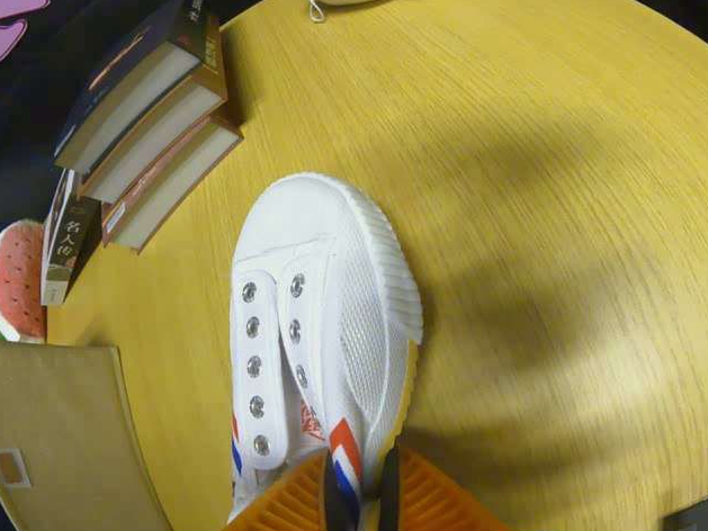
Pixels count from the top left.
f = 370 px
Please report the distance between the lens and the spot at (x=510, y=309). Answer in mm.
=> 171 millimeters
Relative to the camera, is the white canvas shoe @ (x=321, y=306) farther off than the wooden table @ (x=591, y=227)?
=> nope
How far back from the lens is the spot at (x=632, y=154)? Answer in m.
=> 0.152 meters
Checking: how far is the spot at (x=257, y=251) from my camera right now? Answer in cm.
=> 16.6 centimeters
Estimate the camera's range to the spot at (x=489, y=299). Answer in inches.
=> 7.0 inches
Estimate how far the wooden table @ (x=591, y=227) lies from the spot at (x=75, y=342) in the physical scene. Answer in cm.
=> 59.8 centimeters
